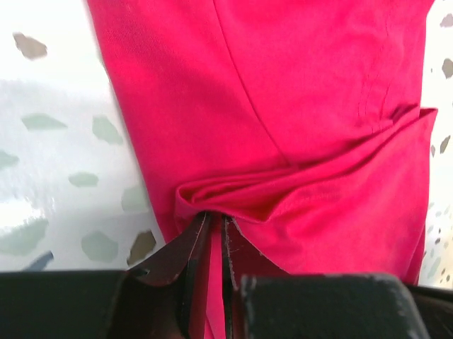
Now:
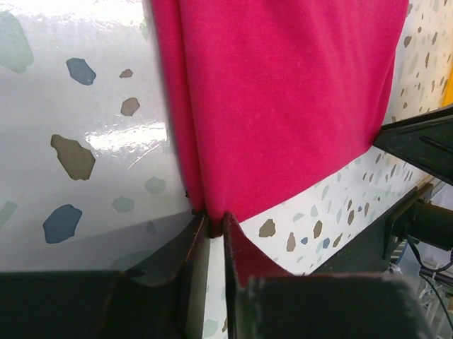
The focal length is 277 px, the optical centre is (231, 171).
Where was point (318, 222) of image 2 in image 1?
out of view
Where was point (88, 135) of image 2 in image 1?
out of view
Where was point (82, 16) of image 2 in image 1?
out of view
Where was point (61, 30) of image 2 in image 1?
out of view
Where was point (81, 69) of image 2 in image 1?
out of view
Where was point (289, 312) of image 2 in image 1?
on the gripper
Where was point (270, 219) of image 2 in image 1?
out of view
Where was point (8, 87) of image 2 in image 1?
out of view
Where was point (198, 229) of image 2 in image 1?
on the gripper
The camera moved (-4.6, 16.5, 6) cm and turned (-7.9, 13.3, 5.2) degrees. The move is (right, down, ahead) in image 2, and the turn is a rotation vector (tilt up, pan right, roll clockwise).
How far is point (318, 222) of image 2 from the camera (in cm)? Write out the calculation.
In image 1: out of view, so can't triangulate
Depth by eye ≈ 25.1 cm
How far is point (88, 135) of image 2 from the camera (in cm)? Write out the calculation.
In image 1: out of view, so can't triangulate
Depth by eye ≈ 10.1 cm
